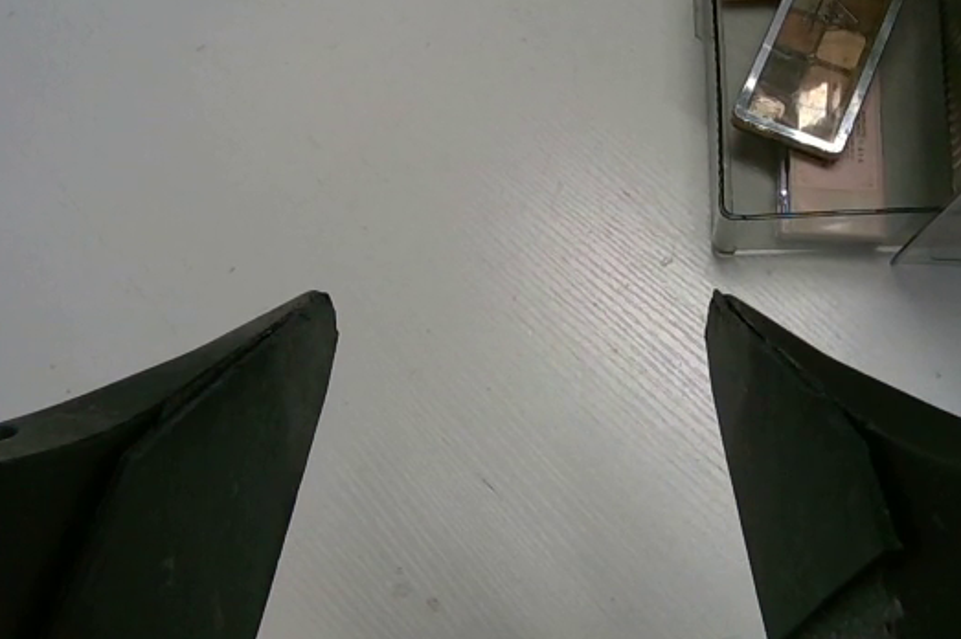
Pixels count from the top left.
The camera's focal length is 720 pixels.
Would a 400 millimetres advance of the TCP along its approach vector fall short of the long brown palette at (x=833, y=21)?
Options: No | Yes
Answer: No
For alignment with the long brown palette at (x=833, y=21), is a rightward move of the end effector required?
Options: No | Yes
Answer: Yes
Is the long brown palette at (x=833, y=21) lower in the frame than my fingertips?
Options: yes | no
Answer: no
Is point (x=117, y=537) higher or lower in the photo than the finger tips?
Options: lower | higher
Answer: lower
